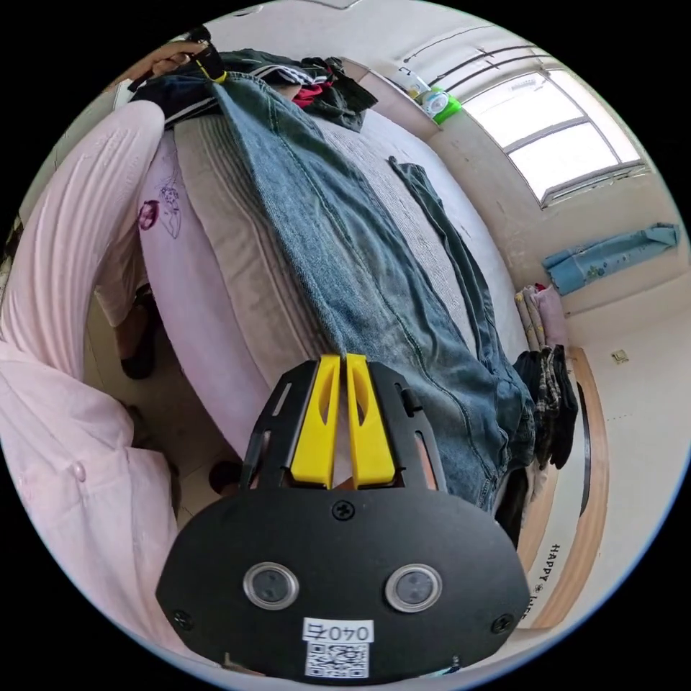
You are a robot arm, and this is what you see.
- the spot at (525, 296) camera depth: 1188 millimetres
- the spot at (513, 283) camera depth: 1485 millimetres
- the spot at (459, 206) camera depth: 929 millimetres
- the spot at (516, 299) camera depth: 1227 millimetres
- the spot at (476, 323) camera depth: 466 millimetres
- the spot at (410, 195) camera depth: 455 millimetres
